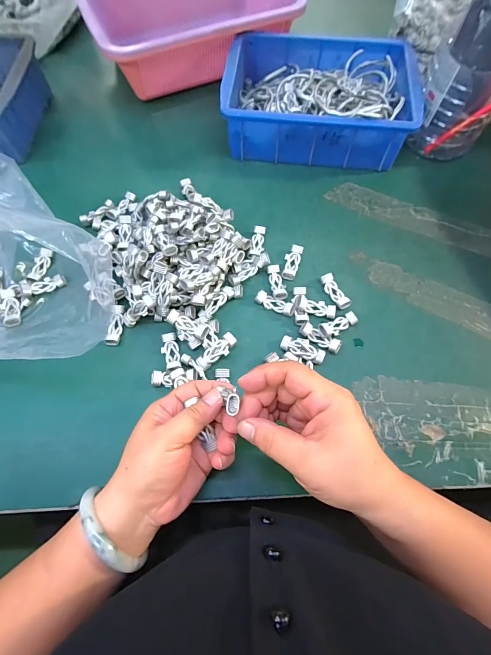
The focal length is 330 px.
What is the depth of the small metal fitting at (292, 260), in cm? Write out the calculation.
Edge pixels: (296, 244), (287, 280)
Actual size ≈ 4.3 cm
Size in pixels = √((296 - 287)² + (280 - 244)²) = 37 px
Distance from the camera = focal length × actual size / size in pixels = 330 × 4.3 / 37 = 38.4 cm
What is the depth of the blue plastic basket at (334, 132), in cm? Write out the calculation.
Edge pixels: (219, 95), (424, 104)
Actual size ≈ 28.1 cm
Size in pixels = √((424 - 219)² + (104 - 95)²) = 205 px
Distance from the camera = focal length × actual size / size in pixels = 330 × 28.1 / 205 = 45.2 cm
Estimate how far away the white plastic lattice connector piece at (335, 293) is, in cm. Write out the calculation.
Edge pixels: (323, 275), (346, 308)
Actual size ≈ 4.6 cm
Size in pixels = √((346 - 323)² + (308 - 275)²) = 40 px
Distance from the camera = focal length × actual size / size in pixels = 330 × 4.6 / 40 = 37.9 cm
